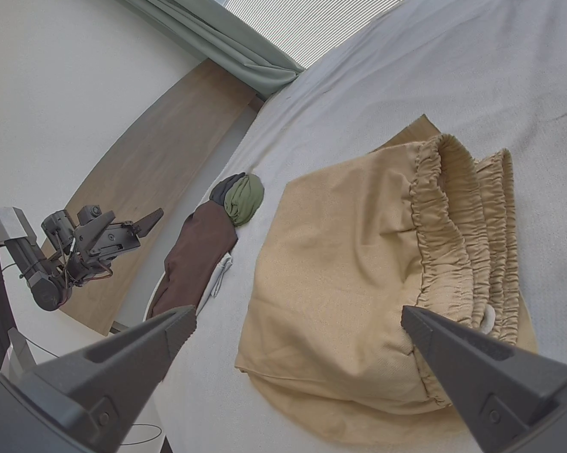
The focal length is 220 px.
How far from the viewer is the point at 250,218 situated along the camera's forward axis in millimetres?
460

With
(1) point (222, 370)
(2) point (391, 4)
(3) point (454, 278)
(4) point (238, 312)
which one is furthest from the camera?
(2) point (391, 4)

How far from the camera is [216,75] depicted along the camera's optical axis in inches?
43.82

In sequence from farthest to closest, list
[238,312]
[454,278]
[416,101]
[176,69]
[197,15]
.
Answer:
[176,69] → [197,15] → [238,312] → [416,101] → [454,278]

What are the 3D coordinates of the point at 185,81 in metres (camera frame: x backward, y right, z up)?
(-1.012, -0.554, 0.777)

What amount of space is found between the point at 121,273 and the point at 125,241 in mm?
627

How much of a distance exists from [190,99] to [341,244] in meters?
1.21

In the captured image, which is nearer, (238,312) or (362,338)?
(362,338)

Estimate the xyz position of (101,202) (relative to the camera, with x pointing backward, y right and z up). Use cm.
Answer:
(-76.3, -74.8, 7.8)

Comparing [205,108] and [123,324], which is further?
[205,108]

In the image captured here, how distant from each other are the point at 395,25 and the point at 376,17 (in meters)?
0.36

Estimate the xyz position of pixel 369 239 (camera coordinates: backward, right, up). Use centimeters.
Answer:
(-17.2, 6.9, -1.2)

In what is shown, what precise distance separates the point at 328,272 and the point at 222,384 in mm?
208

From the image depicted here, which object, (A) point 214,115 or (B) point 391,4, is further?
(A) point 214,115

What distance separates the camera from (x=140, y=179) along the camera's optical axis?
0.86 metres

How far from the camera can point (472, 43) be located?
0.586ft

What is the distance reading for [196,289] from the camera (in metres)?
0.43

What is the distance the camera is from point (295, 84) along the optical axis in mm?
933

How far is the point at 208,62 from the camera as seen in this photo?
3.573 ft

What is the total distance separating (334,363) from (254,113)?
137.0cm

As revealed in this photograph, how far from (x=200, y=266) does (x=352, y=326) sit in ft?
1.26

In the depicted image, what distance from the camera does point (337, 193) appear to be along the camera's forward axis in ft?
0.69

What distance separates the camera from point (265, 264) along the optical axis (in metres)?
0.23
